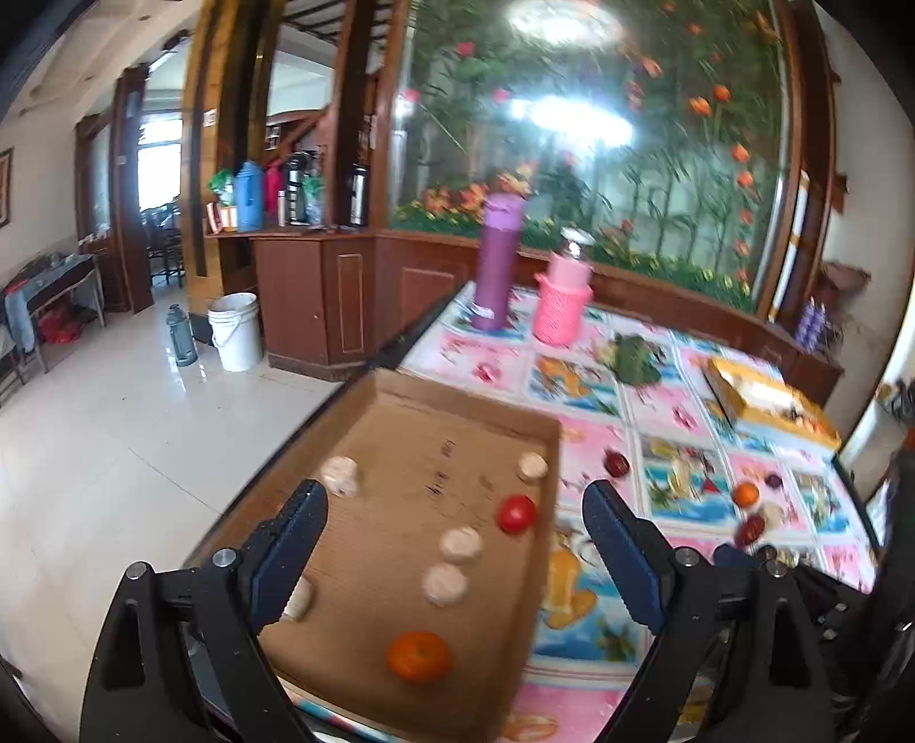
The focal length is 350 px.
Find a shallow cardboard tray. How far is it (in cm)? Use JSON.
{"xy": [436, 452], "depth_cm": 32.8}
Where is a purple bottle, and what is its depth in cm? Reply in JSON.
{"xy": [503, 212], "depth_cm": 47.2}
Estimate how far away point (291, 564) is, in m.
0.08
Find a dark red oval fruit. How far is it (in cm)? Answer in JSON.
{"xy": [516, 514], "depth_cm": 25.1}
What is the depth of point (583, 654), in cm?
17.5
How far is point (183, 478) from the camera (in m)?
1.05
